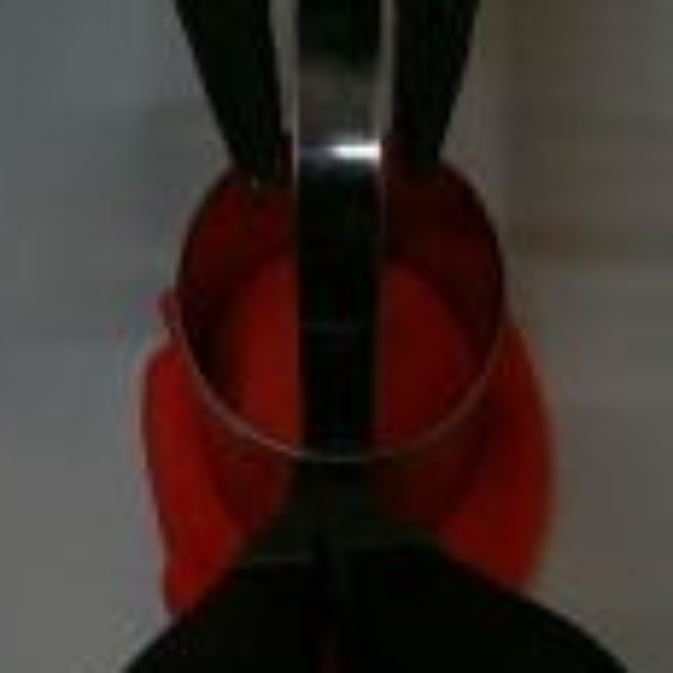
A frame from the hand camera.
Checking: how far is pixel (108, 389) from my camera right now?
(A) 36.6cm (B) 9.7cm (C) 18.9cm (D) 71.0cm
(C)

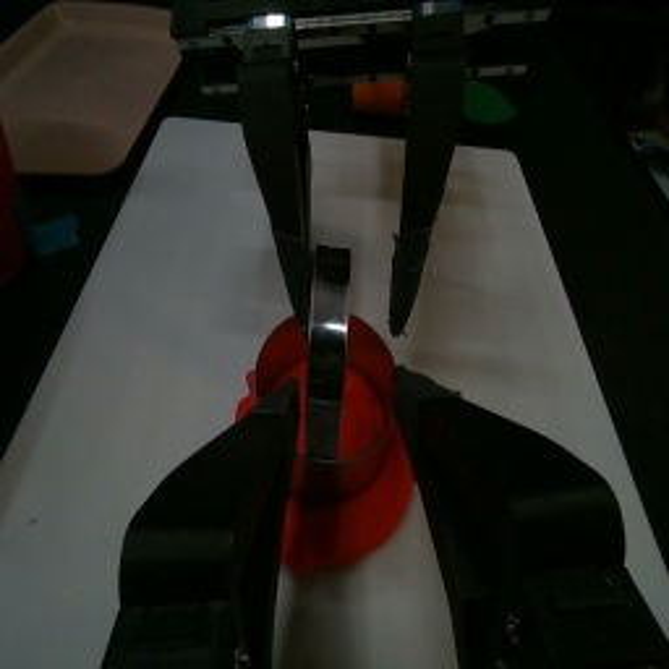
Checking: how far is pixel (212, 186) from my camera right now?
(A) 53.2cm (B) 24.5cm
(B)

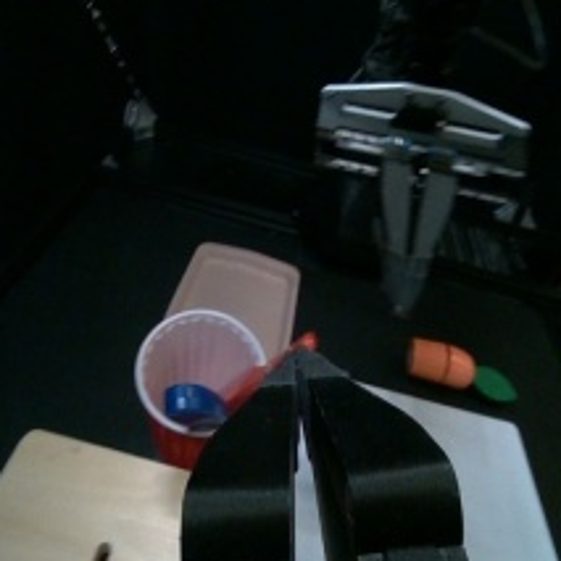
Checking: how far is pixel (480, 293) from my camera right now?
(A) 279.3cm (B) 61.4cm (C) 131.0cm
(B)

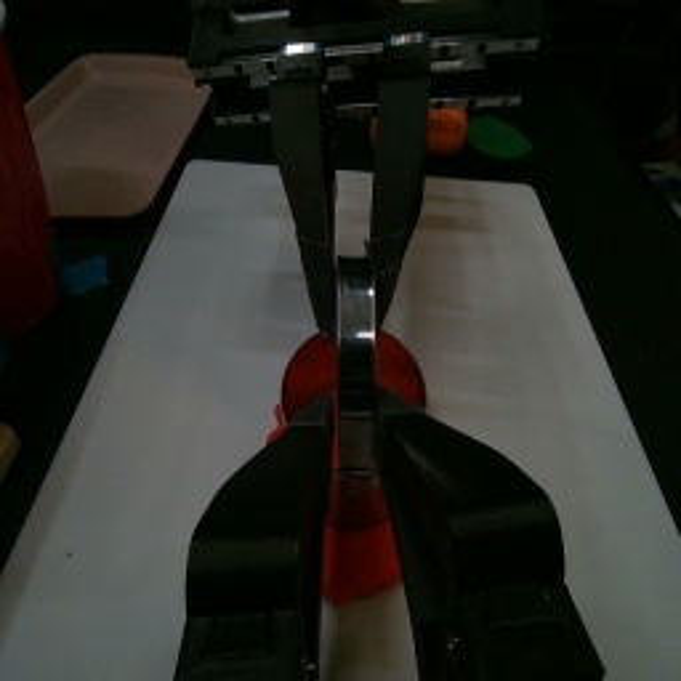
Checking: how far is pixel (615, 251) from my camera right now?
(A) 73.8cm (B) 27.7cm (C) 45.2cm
(B)

